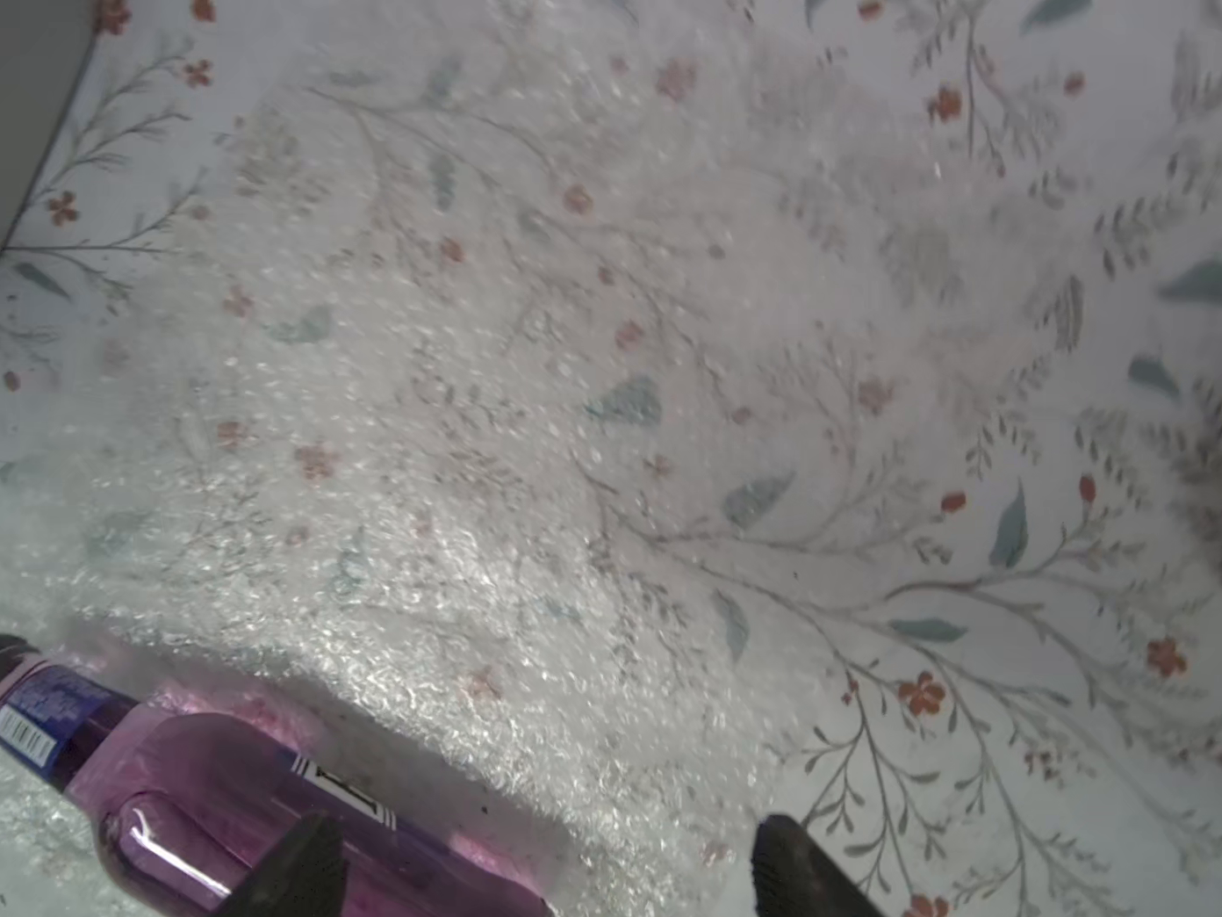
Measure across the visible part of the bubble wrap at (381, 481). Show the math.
Physical span ≈ 31.6 cm
Opposite edges: (93, 344), (828, 694)
Span in the image = √((828 - 93)² + (694 - 344)²) = 814 px
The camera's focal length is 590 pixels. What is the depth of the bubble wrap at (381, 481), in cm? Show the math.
Depth = focal length · physical span / span in the image = 590 · 31.6 / 814 = 22.9 cm
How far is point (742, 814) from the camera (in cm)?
22.0
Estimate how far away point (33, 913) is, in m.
0.22
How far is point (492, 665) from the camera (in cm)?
22.5
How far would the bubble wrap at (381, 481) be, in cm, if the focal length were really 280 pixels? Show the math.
Depth = focal length · physical span / span in the image = 280 · 31.6 / 814 = 10.9 cm
